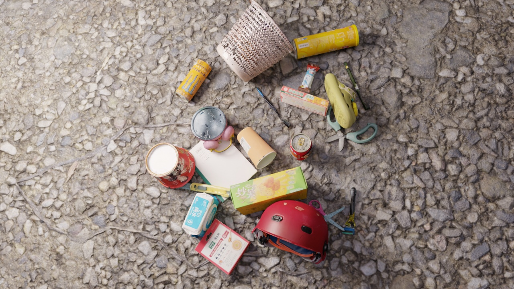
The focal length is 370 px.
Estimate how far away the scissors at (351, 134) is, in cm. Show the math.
Opposite edges: (326, 113), (376, 133)
True size parallel to the image plane ≈ 17.2 cm
Apparent size = √((376 - 326)² + (133 - 113)²) = 54 px
Distance = focal length × true size / apparent size = 370 × 17.2 / 54 = 117.9 cm
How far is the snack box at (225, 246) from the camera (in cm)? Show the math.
Opposite edges: (204, 233), (240, 258)
True size parallel to the image plane ≈ 13.0 cm
Apparent size = √((240 - 204)² + (258 - 233)²) = 44 px
Distance = focal length × true size / apparent size = 370 × 13.0 / 44 = 109.3 cm
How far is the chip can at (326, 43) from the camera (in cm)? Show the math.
Opposite edges: (294, 48), (358, 34)
True size parallel to the image plane ≈ 22.1 cm
Apparent size = √((358 - 294)² + (48 - 34)²) = 66 px
Distance = focal length × true size / apparent size = 370 × 22.1 / 66 = 123.9 cm
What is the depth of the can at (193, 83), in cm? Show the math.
Opposite edges: (206, 62), (181, 97)
True size parallel to the image plane ≈ 14.8 cm
Apparent size = √((206 - 181)² + (97 - 62)²) = 43 px
Distance = focal length × true size / apparent size = 370 × 14.8 / 43 = 127.3 cm
